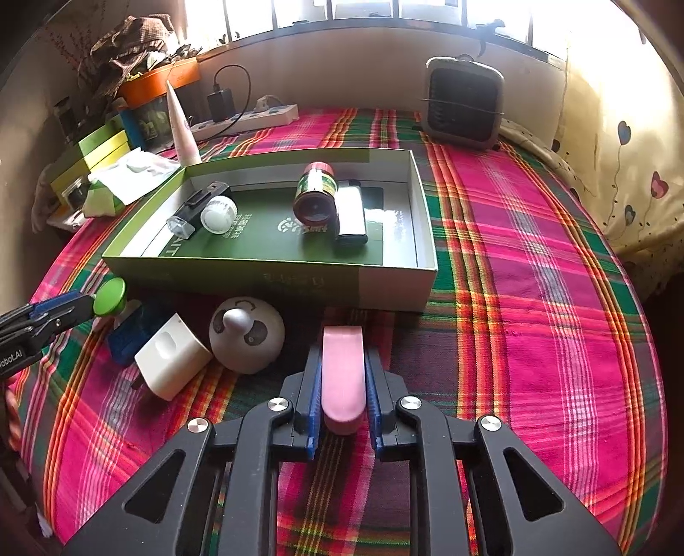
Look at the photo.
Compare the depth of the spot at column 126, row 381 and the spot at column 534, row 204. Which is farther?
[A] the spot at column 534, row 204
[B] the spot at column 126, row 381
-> A
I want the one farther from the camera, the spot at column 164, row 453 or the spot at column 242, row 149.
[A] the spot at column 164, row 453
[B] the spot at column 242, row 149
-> B
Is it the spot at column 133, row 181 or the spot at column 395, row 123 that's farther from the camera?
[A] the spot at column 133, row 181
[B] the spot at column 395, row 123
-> B
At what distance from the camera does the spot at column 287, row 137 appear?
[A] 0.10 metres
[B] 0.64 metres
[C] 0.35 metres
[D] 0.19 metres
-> C
